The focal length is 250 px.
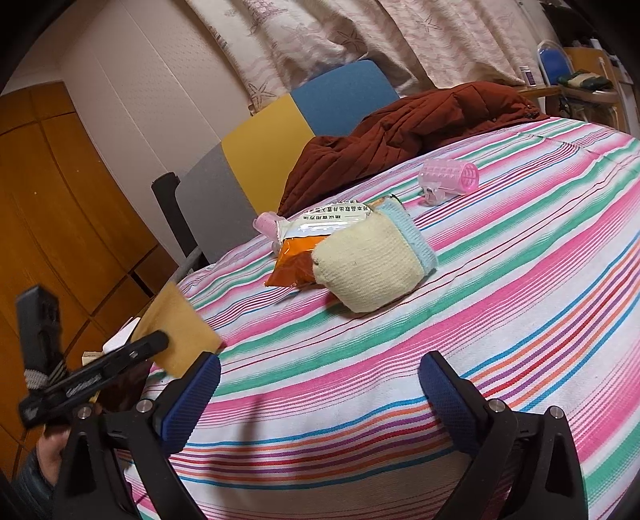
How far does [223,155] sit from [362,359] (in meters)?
1.084

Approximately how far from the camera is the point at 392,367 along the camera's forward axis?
12.2 centimetres

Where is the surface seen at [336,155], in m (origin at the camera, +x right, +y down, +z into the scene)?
(0.029, -0.208, 0.370)

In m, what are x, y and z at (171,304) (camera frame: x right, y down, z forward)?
(-0.143, 0.023, 0.208)

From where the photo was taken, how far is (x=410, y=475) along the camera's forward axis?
0.235 ft

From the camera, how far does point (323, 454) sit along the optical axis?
10.0cm

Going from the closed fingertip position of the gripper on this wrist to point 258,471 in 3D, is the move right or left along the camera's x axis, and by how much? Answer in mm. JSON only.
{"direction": "left", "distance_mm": 35}

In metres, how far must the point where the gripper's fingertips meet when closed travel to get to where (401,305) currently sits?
0.063

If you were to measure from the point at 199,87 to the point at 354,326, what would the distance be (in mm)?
1453

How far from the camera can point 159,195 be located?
3.683 ft

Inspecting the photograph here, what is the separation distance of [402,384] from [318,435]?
0.051m

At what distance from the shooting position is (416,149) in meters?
0.384

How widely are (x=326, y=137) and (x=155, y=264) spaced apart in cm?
142.8

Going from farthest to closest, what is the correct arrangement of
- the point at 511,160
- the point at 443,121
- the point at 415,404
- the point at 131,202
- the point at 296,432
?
1. the point at 131,202
2. the point at 443,121
3. the point at 511,160
4. the point at 296,432
5. the point at 415,404

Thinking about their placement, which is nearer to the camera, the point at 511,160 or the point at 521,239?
the point at 521,239

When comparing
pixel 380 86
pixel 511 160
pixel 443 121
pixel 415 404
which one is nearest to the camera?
pixel 415 404

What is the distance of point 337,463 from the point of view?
0.093 m

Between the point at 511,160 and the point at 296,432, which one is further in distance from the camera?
the point at 511,160

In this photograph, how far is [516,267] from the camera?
119mm

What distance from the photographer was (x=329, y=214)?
212 millimetres

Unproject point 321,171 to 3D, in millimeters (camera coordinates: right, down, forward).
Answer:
(4, -189, 400)

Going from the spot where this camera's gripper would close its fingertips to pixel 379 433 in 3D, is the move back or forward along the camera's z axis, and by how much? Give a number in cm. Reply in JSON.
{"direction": "back", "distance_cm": 3.4}

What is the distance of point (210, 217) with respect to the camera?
1.049 m

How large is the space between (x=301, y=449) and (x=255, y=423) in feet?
0.143

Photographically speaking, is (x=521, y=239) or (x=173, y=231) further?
(x=173, y=231)

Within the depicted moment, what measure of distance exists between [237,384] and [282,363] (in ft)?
0.146

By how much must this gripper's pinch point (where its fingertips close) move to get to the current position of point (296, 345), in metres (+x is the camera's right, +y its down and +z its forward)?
(-0.018, 0.012, 0.050)
